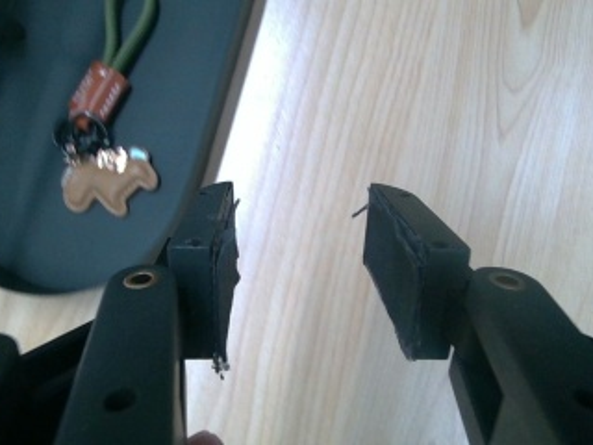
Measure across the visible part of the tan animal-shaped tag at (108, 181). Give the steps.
True size ≈ 5.8 cm
Endpoints: (63, 181), (158, 181)
Apparent size = 158 - 63 = 95 px
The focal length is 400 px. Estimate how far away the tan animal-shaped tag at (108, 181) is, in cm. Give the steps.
Distance = focal length · true size / apparent size = 400 · 5.8 / 95 = 24.4 cm
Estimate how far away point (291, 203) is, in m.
0.239
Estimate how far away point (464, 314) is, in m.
0.076
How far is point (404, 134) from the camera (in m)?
0.241
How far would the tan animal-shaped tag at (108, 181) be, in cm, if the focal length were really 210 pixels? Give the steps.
Distance = focal length · true size / apparent size = 210 · 5.8 / 95 = 12.8 cm
